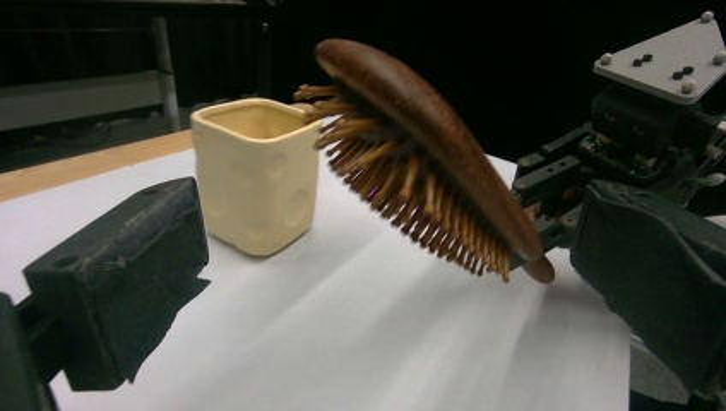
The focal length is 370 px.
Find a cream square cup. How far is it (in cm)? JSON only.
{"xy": [257, 158], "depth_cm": 26.1}
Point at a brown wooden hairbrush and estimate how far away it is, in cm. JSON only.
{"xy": [473, 223], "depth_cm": 16.3}
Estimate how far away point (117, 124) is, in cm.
198.6
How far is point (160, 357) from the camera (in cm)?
22.9
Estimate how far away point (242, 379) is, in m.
0.225
